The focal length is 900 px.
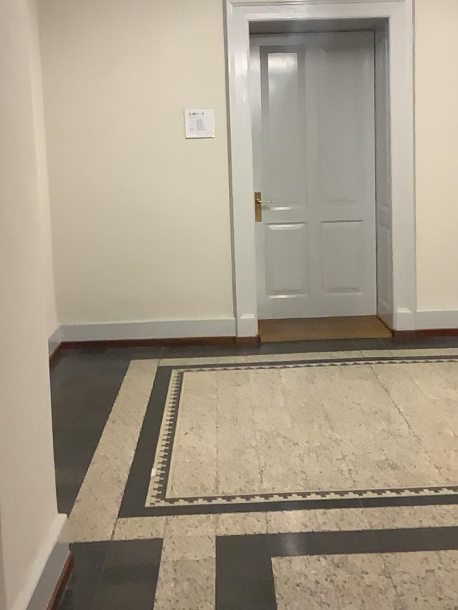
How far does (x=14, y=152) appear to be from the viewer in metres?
2.77

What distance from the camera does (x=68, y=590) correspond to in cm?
308

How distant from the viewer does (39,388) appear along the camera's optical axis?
2.91 metres

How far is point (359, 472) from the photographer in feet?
13.2

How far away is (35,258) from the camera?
2917mm

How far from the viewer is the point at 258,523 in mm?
3544

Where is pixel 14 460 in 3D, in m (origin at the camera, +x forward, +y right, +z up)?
(2.68, -0.63, -0.45)

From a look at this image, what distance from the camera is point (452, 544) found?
10.9 ft

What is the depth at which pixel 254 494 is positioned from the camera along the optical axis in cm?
383

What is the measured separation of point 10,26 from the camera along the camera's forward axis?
107 inches

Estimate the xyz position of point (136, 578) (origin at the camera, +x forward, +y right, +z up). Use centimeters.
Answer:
(315, -32, -93)

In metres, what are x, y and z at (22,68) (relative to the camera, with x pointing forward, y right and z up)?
(2.88, -0.67, 0.77)
